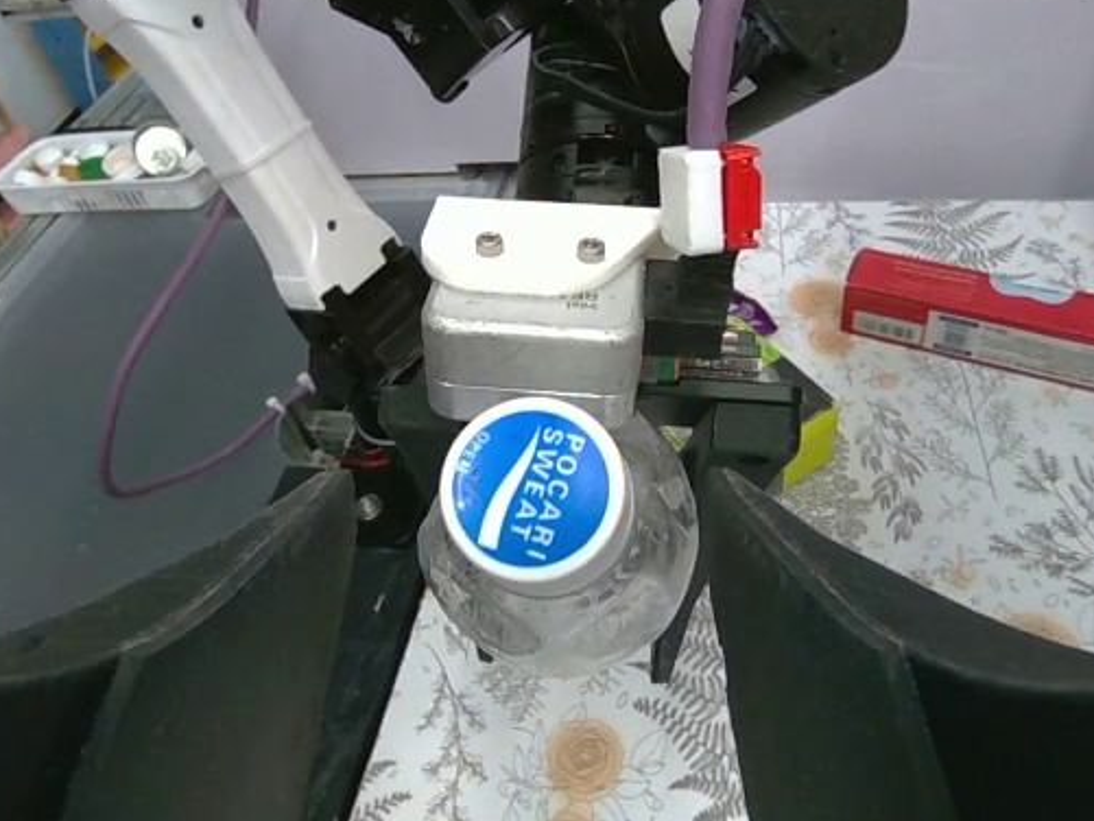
distance between the label at (964, 337) and the blue-white cap at (531, 490) ... 50.6 cm
the blue-white cap - width ... 2.8 cm
the label at (964, 337) or the blue-white cap nearer camera ... the blue-white cap
lens-to-bottle at (562, 533) distance ... 12.4 cm
